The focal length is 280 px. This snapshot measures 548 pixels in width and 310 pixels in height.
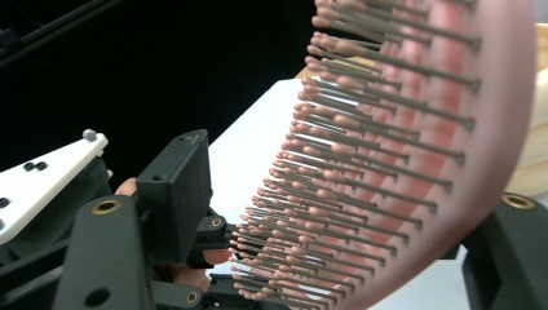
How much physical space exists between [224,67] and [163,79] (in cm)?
27.1

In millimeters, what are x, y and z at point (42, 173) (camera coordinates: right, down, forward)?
(-101, 8, 122)

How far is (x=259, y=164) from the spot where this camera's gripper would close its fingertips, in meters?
0.306

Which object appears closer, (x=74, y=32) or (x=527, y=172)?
(x=527, y=172)

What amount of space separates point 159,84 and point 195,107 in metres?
0.164

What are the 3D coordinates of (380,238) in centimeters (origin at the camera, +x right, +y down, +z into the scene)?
(2.6, 2.0, 6.7)

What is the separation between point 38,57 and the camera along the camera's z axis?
2.688 feet

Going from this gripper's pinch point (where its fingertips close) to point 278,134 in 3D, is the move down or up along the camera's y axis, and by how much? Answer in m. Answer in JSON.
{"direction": "up", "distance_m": 0.041}

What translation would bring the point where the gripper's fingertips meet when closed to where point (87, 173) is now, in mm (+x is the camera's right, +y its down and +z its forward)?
(-103, 1, 29)

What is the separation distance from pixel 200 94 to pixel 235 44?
287 mm

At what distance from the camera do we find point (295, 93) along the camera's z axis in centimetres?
53.6

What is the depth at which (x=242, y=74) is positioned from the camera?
1.274 metres

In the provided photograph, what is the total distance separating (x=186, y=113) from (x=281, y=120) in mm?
750

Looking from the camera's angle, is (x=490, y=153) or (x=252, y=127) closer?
(x=490, y=153)

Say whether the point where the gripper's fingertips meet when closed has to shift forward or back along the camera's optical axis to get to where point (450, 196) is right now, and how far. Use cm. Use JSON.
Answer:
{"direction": "back", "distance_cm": 5.8}

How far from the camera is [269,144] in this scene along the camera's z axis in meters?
0.445

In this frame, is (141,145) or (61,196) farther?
(141,145)

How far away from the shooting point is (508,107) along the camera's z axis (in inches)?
2.17

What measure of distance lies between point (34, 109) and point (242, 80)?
755mm

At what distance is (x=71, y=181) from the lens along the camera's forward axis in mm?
136

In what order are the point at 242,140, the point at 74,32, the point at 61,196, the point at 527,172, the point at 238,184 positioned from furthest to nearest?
1. the point at 74,32
2. the point at 242,140
3. the point at 238,184
4. the point at 527,172
5. the point at 61,196

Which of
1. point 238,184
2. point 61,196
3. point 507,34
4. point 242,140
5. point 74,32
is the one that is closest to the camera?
point 507,34

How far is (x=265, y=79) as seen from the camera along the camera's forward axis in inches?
53.72

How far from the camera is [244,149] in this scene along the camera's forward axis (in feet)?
1.545

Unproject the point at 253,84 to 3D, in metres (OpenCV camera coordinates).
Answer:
(-0.090, -0.335, 1.322)

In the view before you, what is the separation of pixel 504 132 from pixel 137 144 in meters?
1.123

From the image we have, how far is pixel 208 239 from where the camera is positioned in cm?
16.2
